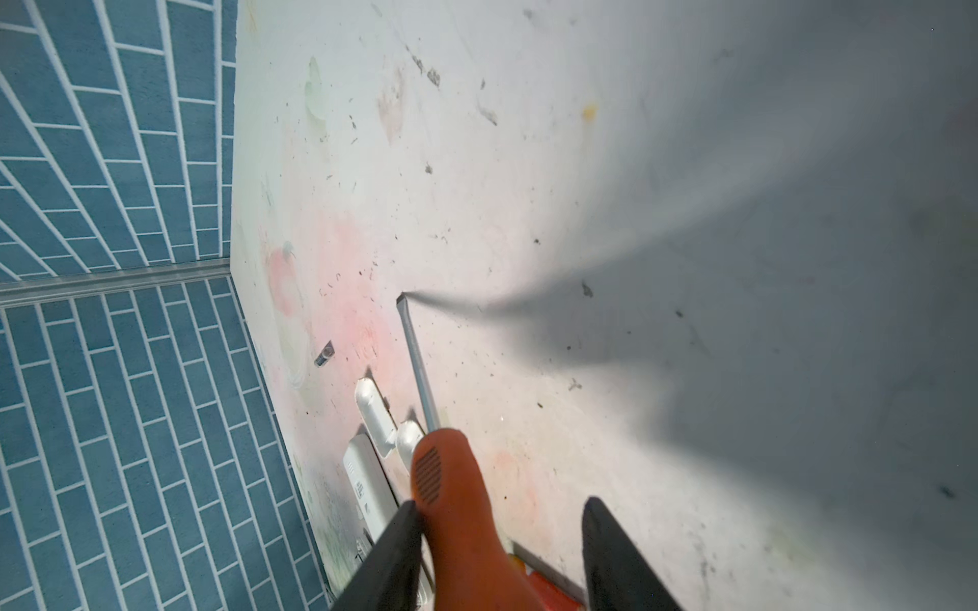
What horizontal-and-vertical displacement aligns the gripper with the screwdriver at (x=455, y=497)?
1.0 cm to the left and 1.3 cm up.
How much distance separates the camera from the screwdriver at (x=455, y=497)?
Around 8.5 cm.
